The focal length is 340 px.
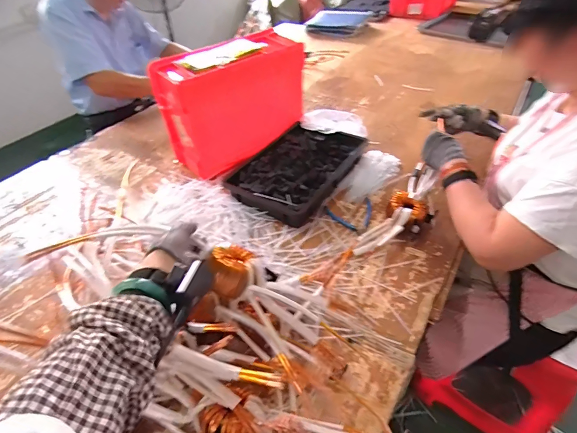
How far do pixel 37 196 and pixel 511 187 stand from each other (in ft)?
4.035

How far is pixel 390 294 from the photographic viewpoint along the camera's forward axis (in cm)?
66.5

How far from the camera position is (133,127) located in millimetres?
1293

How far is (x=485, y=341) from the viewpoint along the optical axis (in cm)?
77.8

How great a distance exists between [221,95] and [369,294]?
1.940 feet

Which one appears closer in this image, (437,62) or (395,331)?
(395,331)

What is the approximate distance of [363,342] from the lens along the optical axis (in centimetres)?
58.7

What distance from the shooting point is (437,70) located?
1.468 metres

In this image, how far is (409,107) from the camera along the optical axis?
1.258 meters

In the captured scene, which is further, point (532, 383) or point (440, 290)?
point (532, 383)

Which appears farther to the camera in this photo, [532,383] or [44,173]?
[44,173]

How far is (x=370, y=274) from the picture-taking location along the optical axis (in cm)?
70.3

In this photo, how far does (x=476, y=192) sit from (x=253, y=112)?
0.591 metres

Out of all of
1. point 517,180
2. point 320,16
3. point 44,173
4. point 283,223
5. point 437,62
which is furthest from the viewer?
point 320,16

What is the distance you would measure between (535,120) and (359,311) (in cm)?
57.7

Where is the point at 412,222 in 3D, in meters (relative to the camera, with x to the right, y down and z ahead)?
(0.272, 0.013, 0.743)

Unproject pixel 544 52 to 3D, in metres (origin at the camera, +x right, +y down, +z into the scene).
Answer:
(0.436, -0.279, 0.575)

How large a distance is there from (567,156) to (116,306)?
71.6 centimetres

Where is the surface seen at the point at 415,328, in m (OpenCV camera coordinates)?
(0.228, 0.202, 0.610)

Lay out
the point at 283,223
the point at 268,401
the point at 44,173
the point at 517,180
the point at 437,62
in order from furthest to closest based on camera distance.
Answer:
the point at 437,62 > the point at 44,173 > the point at 283,223 > the point at 517,180 > the point at 268,401

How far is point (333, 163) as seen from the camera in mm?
965

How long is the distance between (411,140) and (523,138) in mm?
362

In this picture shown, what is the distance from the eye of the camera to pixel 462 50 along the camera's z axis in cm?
156.6
